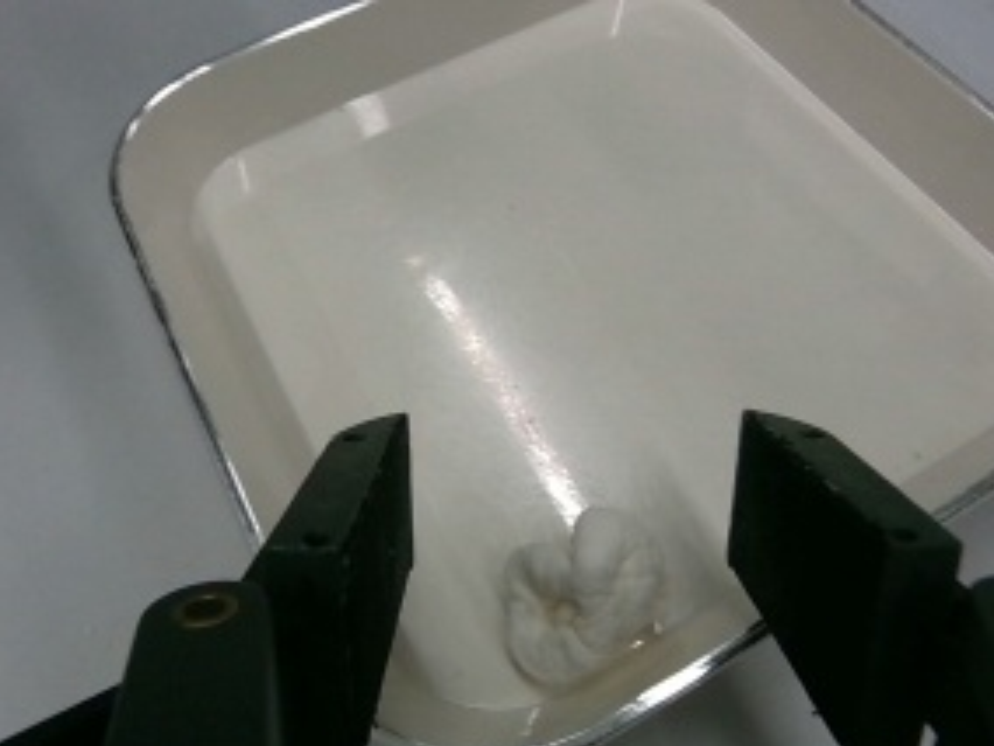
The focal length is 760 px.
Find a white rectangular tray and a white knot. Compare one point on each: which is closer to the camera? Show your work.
White rectangular tray: pixel (565, 225), depth ≈ 15.4 cm
White knot: pixel (586, 600), depth ≈ 11.2 cm
Comparison: 11.2 < 15.4
Closer to the camera: white knot
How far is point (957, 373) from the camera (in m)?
0.133
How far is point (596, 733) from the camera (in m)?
0.094
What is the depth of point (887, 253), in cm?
14.6
